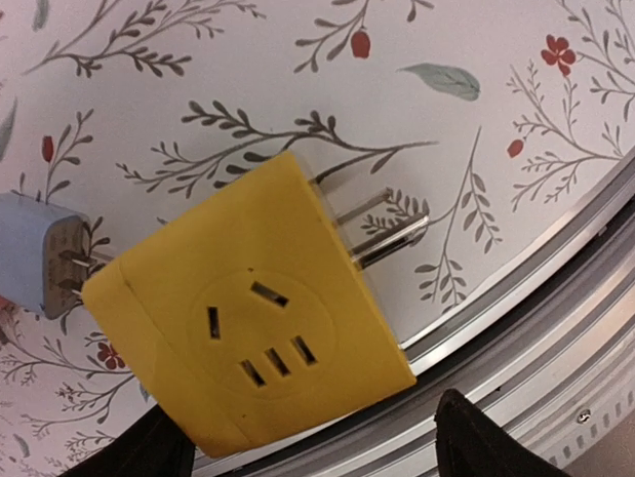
[request] How far would I have to move to get from the spot at 45,385 to the spot at 149,167 in a straight line, in cm?
[reply] about 14.3 cm
[request] How far is the spot at 295,310 from me, looking through this camera, in cm?
[reply] about 6.7 cm
[request] Measure the spot at 475,130 to the spot at 515,45, straight line. (Unit: cm)
[reply] about 4.2 cm
[request] Which of these two is further from the camera: the spot at 45,385, the spot at 386,340?
[reply] the spot at 45,385
[request] Distance of the spot at 515,45 from the lens, in cm?
[reply] about 10.8 cm
